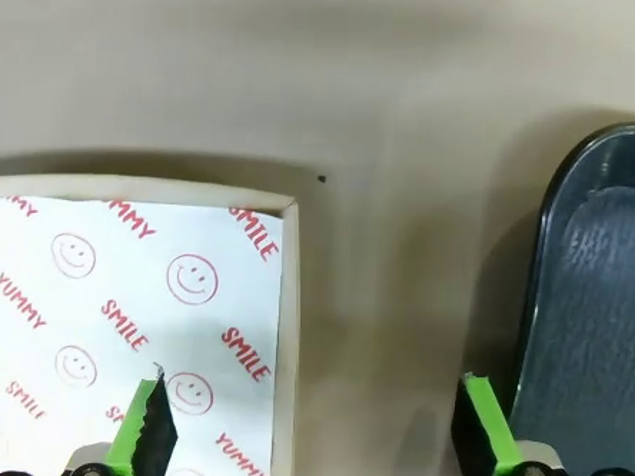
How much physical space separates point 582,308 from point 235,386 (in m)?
0.122

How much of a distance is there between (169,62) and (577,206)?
138 millimetres

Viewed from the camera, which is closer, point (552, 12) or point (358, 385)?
point (552, 12)

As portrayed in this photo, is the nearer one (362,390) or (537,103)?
(537,103)

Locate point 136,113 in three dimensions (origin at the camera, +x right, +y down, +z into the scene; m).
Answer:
(-0.059, -0.041, 0.160)

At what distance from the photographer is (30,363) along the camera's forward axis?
0.571ft

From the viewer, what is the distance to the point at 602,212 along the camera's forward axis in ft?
0.499

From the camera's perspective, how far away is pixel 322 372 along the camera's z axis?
17.4 cm

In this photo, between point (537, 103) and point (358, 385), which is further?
point (358, 385)

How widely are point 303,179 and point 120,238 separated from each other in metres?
0.062

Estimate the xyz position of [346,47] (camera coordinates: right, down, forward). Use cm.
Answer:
(0.9, -5.8, 15.2)

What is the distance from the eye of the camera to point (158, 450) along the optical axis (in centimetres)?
11.6

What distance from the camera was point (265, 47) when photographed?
0.153 metres

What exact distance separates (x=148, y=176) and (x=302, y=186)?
51mm

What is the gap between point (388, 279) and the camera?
0.166 meters

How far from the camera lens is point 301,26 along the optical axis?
151 mm

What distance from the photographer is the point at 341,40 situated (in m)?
0.151

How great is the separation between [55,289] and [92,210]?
0.114ft

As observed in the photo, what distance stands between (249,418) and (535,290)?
105 millimetres

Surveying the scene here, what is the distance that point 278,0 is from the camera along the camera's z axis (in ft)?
0.492

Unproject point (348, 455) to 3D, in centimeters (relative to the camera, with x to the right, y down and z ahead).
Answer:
(1.2, 8.0, 18.1)
